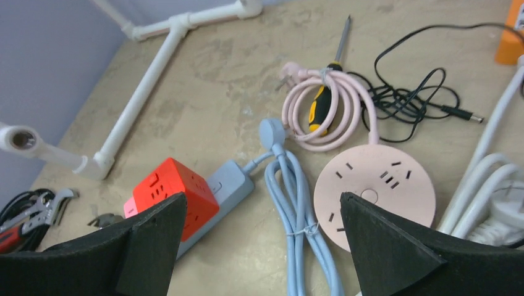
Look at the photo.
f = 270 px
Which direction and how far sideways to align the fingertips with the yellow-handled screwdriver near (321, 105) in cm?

The arm's lateral step to align the jaws with the yellow-handled screwdriver near (321, 105) is 6.3 centimeters to the right.

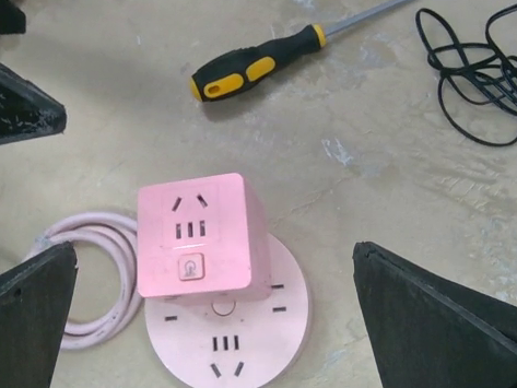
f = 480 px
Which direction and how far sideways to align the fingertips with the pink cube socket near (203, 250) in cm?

The arm's lateral step to align the jaws with the pink cube socket near (203, 250) is 0.7 centimeters to the left.

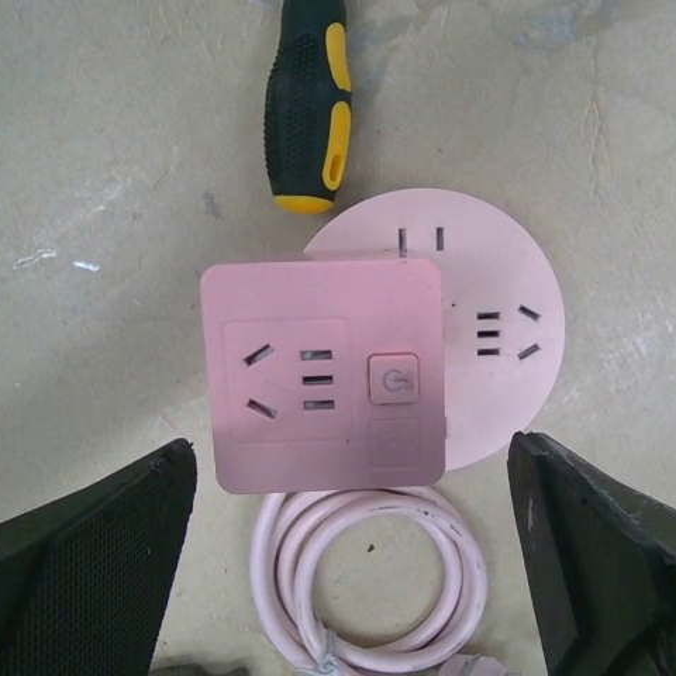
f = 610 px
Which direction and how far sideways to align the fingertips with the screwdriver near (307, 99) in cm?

The arm's lateral step to align the jaws with the screwdriver near (307, 99) is 1.9 centimeters to the left.

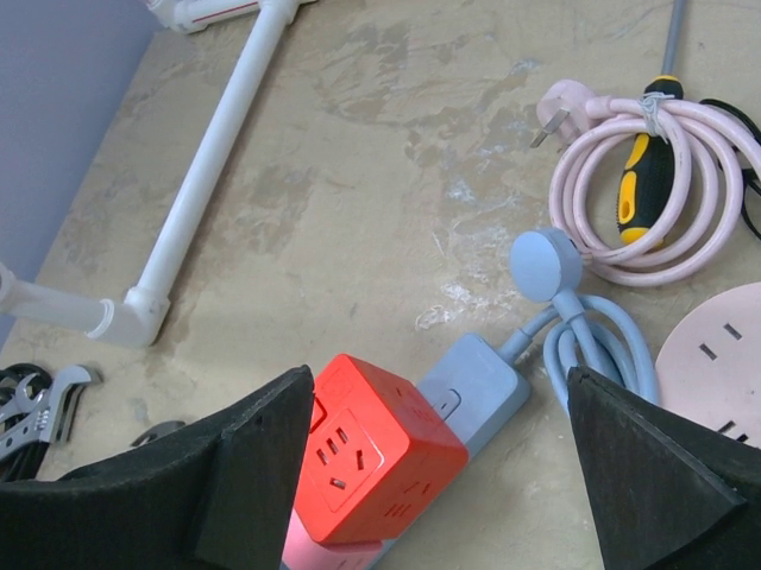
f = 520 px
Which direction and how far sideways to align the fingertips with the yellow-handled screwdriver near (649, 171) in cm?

The arm's lateral step to align the jaws with the yellow-handled screwdriver near (649, 171) is 10.3 centimeters to the right.

